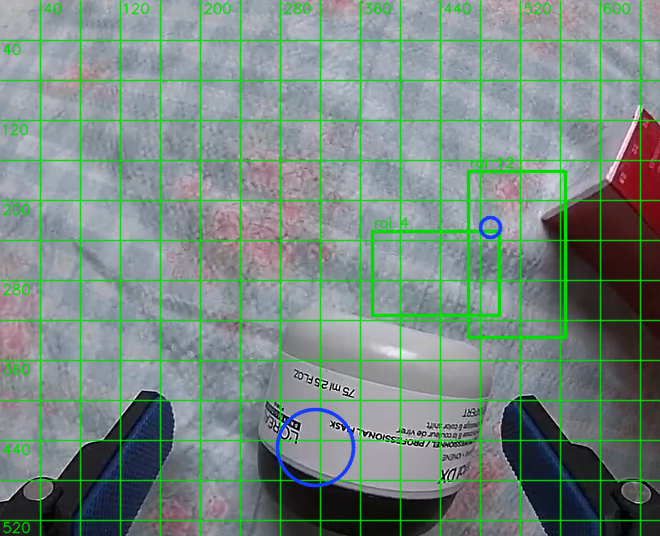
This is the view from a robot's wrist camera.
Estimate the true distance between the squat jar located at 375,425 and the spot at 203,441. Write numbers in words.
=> seven centimetres
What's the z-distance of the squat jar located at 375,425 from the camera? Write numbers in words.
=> nine centimetres
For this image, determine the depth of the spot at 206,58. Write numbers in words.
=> fifteen centimetres
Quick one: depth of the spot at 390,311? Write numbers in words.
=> fourteen centimetres
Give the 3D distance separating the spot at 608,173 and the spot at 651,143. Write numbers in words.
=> three centimetres
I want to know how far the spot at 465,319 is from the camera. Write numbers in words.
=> fourteen centimetres
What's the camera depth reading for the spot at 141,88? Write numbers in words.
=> fifteen centimetres
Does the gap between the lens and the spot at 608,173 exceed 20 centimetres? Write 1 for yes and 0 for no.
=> 0
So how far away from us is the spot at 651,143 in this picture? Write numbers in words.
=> twelve centimetres
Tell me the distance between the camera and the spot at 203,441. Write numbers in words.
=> thirteen centimetres
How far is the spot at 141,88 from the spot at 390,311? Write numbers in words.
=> twelve centimetres
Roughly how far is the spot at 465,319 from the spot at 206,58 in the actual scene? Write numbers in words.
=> thirteen centimetres
